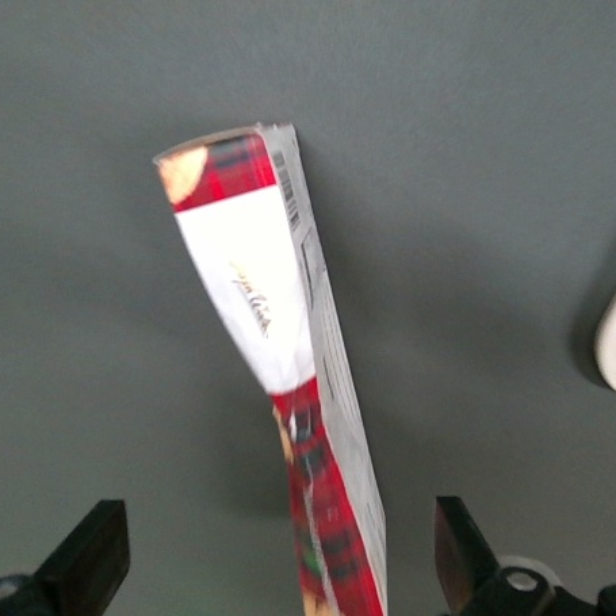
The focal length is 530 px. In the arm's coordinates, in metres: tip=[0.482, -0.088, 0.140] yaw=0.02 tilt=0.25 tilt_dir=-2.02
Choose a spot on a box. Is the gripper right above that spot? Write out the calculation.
Box: pixel (283, 354)
Going straight down, the gripper lands at: (296, 420)
Offset right in the picture ≈ -0.004 m
Offset up in the picture ≈ 0.028 m
Picture right, in the arm's axes = (cos(yaw), sin(yaw)) = (cos(0.02), sin(0.02)) = (1.000, 0.020)
Picture up, in the arm's axes = (-sin(yaw), cos(yaw)) = (-0.020, 1.000)
Move = offset right · picture right + offset up · picture up = -0.004 · (1.000, 0.020) + 0.028 · (-0.020, 1.000) = (-0.005, 0.028) m
New position = tip + move = (0.482, -0.088) + (-0.005, 0.028) = (0.477, -0.060) m
Distance to move = √((-0.005)² + 0.028²) = 0.028 m
Lined up (within 0.02 m)? 0.028 ≥ 0.02, so no
